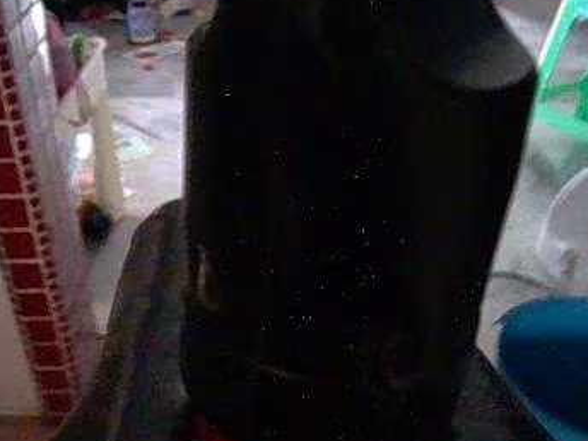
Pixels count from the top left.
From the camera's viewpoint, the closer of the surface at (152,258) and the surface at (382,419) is the surface at (382,419).
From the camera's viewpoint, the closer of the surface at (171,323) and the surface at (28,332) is the surface at (171,323).
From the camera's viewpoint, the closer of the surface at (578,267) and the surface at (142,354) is the surface at (142,354).
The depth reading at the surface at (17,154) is 32.7 inches.
